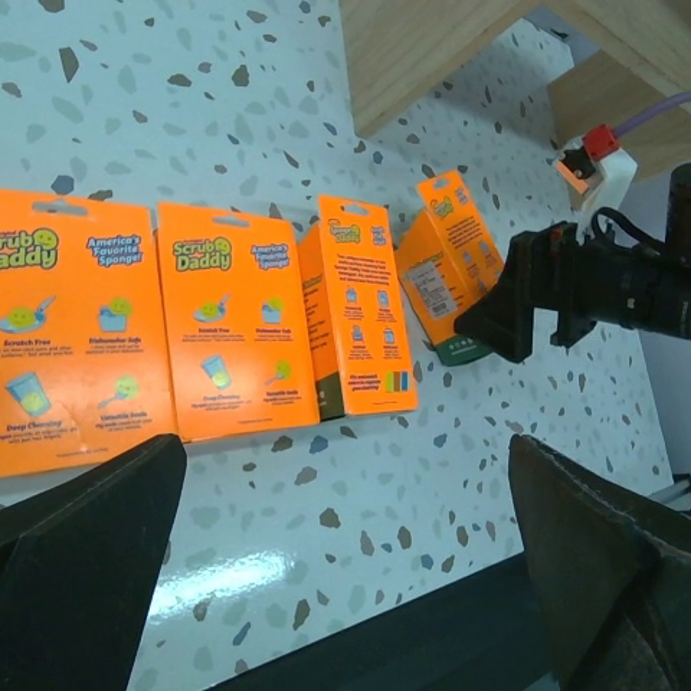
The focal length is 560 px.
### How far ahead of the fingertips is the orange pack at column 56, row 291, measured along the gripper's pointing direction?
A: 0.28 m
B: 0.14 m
B

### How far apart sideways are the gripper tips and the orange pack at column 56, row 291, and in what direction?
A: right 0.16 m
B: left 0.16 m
B

